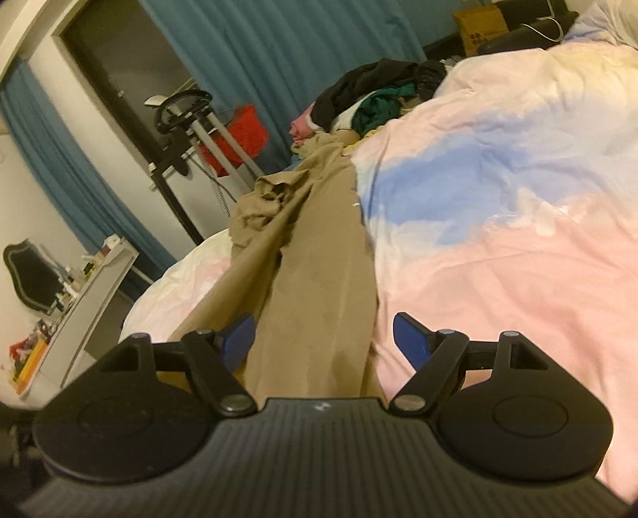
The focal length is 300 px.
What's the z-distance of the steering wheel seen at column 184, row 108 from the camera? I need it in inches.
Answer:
About 40.0 inches.
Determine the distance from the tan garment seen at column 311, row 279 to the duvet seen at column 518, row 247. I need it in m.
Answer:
It comes to 0.224 meters.
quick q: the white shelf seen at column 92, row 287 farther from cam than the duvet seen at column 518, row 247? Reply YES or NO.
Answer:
YES
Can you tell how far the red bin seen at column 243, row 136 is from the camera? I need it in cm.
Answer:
Its depth is about 115.0 centimeters.
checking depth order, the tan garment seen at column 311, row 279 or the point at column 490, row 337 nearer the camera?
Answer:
The point at column 490, row 337 is nearer.
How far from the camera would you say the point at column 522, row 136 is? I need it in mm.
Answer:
It's about 321 millimeters away.
